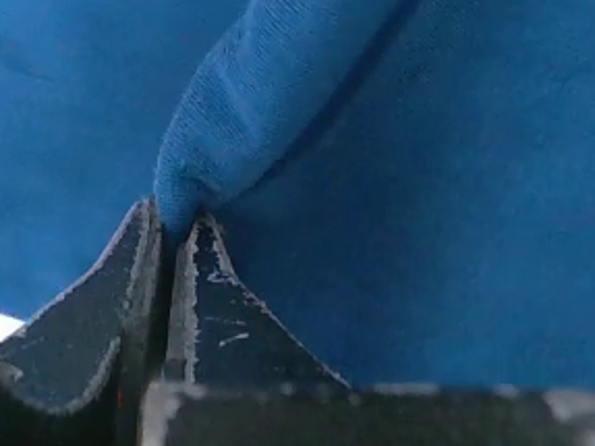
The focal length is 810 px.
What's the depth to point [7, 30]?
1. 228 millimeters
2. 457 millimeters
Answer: 1. 228 millimeters
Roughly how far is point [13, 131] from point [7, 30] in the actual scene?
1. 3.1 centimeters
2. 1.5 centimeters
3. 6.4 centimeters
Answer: 1. 3.1 centimeters
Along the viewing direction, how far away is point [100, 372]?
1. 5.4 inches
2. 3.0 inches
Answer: 2. 3.0 inches
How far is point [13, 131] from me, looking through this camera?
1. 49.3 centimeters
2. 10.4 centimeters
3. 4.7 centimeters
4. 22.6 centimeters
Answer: 4. 22.6 centimeters
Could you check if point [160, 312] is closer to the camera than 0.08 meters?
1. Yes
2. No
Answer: 2. No
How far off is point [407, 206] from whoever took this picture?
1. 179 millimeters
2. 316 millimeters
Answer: 1. 179 millimeters
